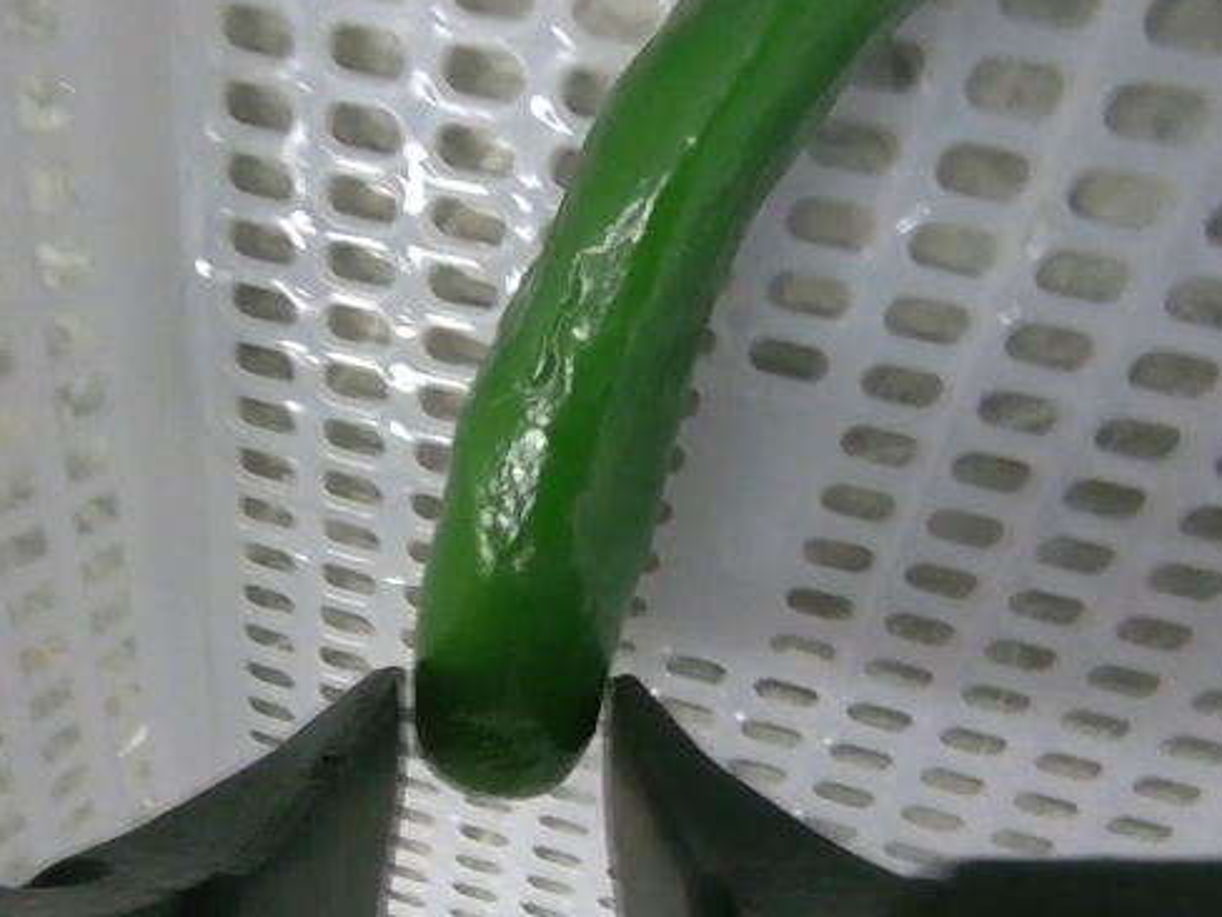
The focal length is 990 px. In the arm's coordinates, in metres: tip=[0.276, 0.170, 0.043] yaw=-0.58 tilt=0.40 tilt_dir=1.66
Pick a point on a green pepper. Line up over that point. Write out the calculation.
Green pepper: at (574, 412)
Where the gripper would land: (499, 693)
Gap right in the picture ≈ 0.012 m
Gap up in the picture ≈ 0.050 m
Picture right, in the arm's axes = (cos(yaw), sin(yaw)) = (cos(-0.58), sin(-0.58)) = (0.836, -0.548)
Picture up, in the arm's axes = (-sin(yaw), cos(yaw)) = (0.548, 0.836)
Move = gap right × picture right + gap up × picture up = 0.012 × (0.836, -0.548) + 0.050 × (0.548, 0.836) = (0.037, 0.035) m
New position = tip + move = (0.276, 0.170) + (0.037, 0.035) = (0.313, 0.205) m
Length of the move = √(0.037² + 0.035²) = 0.051 m
Lined up before moving (within 0.02 m)? 0.051 ≥ 0.02, so no
